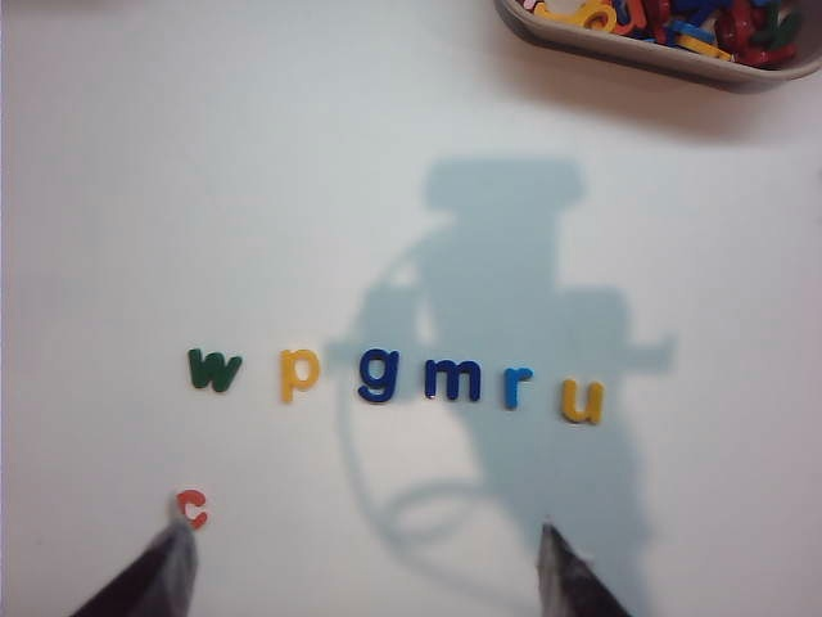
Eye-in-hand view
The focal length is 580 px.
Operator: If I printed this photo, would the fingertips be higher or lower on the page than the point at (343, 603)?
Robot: In the photo, the fingertips appear higher than the point at (343, 603).
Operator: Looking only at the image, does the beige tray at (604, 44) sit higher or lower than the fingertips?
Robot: The beige tray at (604, 44) is higher in the image.
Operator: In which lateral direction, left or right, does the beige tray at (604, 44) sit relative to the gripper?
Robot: Right, as far as I can tell.
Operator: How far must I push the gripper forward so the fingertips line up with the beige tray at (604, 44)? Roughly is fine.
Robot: 0.28 metres ahead.
